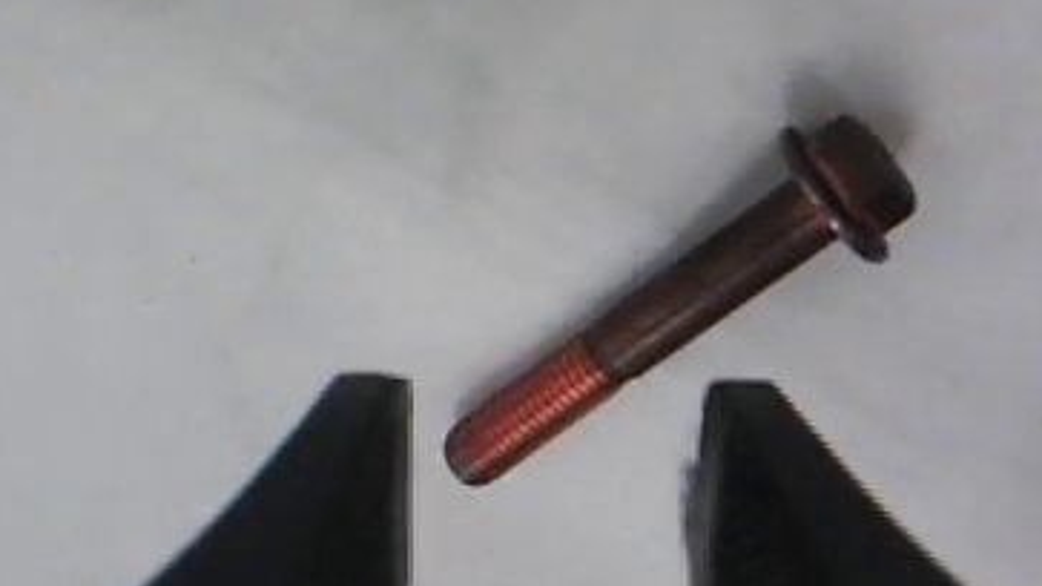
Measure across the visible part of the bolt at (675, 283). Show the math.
Physical span ≈ 6.3 cm
Edge pixels: (498, 385), (895, 159)
Apparent span = sqrt((895 - 498)^2 + (385 - 159)^2) = 457 px
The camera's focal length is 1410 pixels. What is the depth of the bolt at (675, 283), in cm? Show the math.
Depth = focal length * physical span / apparent span = 1410 * 6.3 / 457 = 19.4 cm
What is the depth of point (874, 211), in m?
0.175
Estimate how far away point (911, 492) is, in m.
0.202
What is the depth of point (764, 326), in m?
0.193
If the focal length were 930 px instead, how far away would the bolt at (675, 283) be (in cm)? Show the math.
Depth = focal length * physical span / apparent span = 930 * 6.3 / 457 = 12.8 cm
